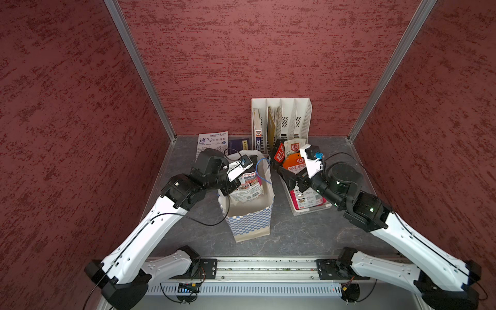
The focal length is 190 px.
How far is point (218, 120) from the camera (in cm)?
117.6
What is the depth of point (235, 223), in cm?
64.7
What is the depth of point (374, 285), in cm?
72.3
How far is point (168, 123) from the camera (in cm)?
116.2
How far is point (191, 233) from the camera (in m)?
0.84
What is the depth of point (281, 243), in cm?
82.3
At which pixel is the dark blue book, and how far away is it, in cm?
(233, 145), 117.1 cm
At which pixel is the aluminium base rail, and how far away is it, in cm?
(230, 270), 76.5 cm
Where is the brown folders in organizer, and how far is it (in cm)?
(274, 121), 98.6 cm
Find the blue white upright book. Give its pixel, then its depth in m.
(257, 126), 0.934 m
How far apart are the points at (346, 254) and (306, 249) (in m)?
0.18
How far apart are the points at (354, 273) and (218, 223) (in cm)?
51.0
